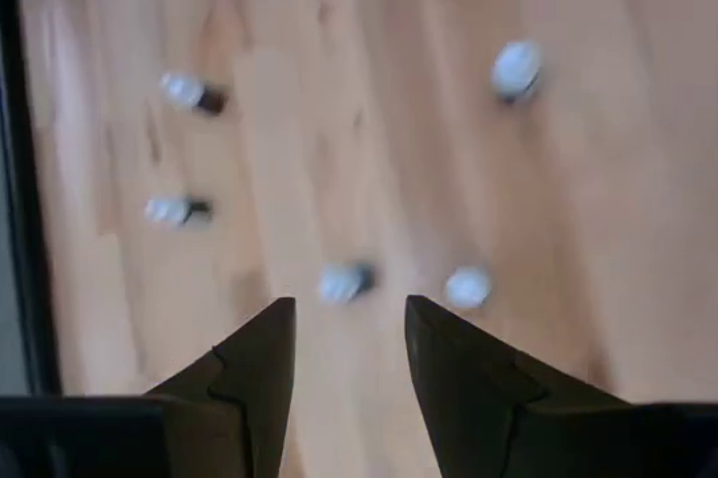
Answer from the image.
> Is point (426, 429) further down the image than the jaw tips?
yes
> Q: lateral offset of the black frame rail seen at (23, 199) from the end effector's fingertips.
left 272 millimetres
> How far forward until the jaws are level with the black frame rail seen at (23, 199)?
approximately 274 millimetres
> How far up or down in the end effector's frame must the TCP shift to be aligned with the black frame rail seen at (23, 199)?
down 38 millimetres
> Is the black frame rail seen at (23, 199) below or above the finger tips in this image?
above
